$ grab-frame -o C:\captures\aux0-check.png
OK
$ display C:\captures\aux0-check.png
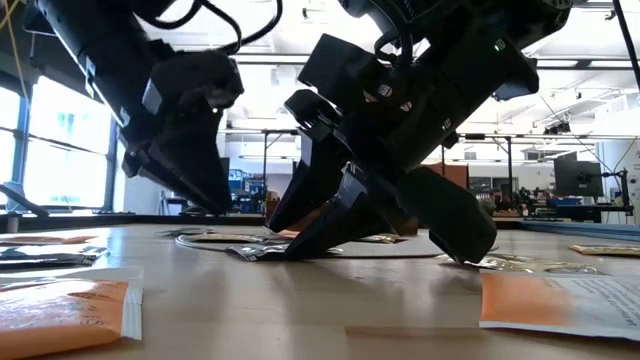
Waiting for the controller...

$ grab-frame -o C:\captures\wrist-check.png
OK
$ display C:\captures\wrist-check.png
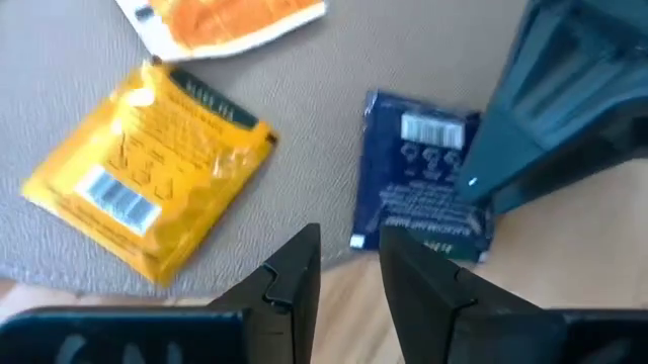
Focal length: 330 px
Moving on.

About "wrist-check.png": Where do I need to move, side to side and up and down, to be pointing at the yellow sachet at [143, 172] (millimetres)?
left 85 mm, up 15 mm
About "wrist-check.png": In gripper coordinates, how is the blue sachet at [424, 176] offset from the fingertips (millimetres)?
right 35 mm, up 8 mm, forward 48 mm
